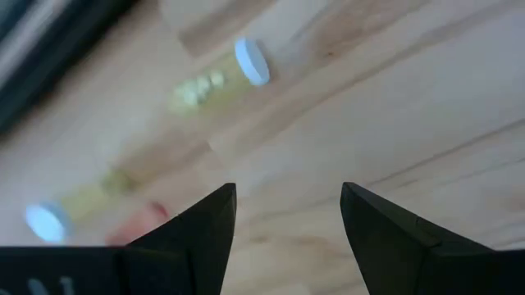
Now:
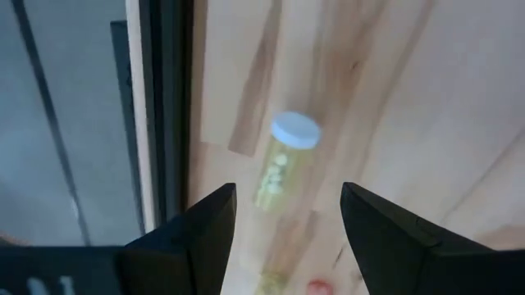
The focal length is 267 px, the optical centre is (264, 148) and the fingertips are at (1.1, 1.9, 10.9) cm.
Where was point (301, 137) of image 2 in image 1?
[256, 70]
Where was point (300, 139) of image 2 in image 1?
[255, 71]
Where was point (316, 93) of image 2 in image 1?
[287, 49]
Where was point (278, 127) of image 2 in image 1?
[244, 49]
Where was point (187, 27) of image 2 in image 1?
out of view
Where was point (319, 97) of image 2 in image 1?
[287, 55]
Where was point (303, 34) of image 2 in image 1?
out of view
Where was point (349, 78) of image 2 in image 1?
[319, 58]
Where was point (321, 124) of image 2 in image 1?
[272, 75]
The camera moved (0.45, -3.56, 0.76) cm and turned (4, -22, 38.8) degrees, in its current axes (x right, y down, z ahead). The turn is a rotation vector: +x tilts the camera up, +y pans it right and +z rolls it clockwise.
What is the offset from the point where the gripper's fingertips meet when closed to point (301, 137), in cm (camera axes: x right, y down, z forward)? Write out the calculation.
Same point in image 1: (256, 70)
Lens distortion: small
Corrected for the turn = (256, 70) rotated by (-4, 22, -38.8) degrees = (310, 75)
Parallax in y = 75 - 137 = -62 px
Pixels from centre = 75 - 148 = -73 px
Depth = (focal length × move down - pixels from centre × move ahead) / parallax = (267 × (-3.56) - (-73) × 0.76) / (-62) = (-950.52 - (-55.48)) / (-62) = -895.04 / (-62) = 14.4 cm
Right of the camera = (x - centre x) × depth / focal length = (301 - 264) × 14.4 / 267 = 2.0 cm
Down from the camera = (y - centre y) × depth / focal length = (137 - 148) × 14.4 / 267 = -0.6 cm
From the fingertips = (right, down, depth) - fingertips = (2.0, -0.6, 14.4) - (1.1, 1.9, 10.9) = (0.9, -2.5, 3.5) cm
Would closing now pinch that exact spot? no
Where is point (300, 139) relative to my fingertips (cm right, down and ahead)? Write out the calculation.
Same point in image 1: (255, 71)
Lens distortion: small
Corrected for the turn = (255, 71) rotated by (-4, 22, -38.8) degrees = (310, 77)
Parallax in y = 77 - 139 = -62 px
Pixels from centre = 77 - 148 = -71 px
Depth = (focal length × move down - pixels from centre × move ahead) / parallax = (267 × (-3.56) - (-71) × 0.76) / (-62) = (-950.52 - (-53.96)) / (-62) = -896.56 / (-62) = 14.5 cm
Right of the camera = (x - centre x) × depth / focal length = (300 - 264) × 14.5 / 267 = 2.0 cm
Down from the camera = (y - centre y) × depth / focal length = (139 - 148) × 14.5 / 267 = -0.5 cm
From the fingertips = (right, down, depth) - fingertips = (2.0, -0.5, 14.5) - (1.1, 1.9, 10.9) = (0.9, -2.4, 3.6) cm
Would closing now pinch that exact spot? no
